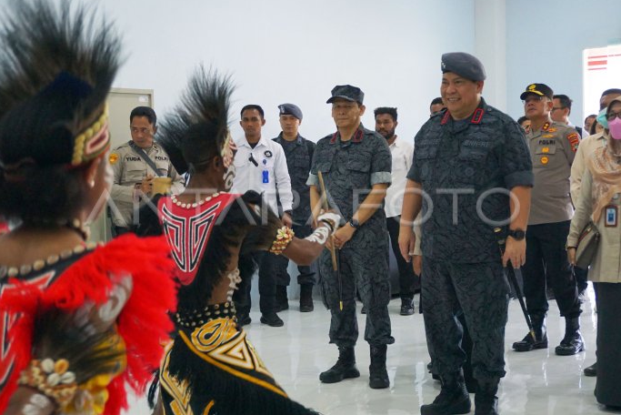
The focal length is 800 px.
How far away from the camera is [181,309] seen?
2.60m

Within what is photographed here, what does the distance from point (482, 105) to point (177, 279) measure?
5.70ft

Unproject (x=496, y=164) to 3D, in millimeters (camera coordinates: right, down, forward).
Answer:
(839, -194, 3589)

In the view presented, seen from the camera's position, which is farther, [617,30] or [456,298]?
[617,30]

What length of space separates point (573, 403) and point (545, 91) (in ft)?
7.28

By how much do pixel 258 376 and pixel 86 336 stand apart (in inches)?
48.1

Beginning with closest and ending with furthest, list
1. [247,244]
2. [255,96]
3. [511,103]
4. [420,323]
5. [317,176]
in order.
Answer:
[247,244], [317,176], [420,323], [255,96], [511,103]

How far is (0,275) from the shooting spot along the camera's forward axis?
4.67ft

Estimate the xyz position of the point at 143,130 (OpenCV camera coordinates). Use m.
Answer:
(-1.20, -0.55, 5.71)

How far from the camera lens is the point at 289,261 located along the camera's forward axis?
7397 millimetres

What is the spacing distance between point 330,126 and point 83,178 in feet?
22.7

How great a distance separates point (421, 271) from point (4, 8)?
2.72 metres

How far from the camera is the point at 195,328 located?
2586 millimetres

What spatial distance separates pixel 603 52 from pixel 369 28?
3211 millimetres

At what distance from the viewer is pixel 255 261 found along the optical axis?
8.97ft

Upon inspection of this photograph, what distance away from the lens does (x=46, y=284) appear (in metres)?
1.38

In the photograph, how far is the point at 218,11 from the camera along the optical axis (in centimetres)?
715

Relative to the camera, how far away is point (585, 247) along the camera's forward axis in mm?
3864

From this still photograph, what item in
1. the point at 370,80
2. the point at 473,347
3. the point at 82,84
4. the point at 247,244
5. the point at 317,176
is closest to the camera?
the point at 82,84

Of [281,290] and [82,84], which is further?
[281,290]

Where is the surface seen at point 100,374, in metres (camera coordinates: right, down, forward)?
(-0.37, 0.29, 1.39)

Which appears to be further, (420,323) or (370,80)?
(370,80)

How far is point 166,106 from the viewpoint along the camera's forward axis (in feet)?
21.9
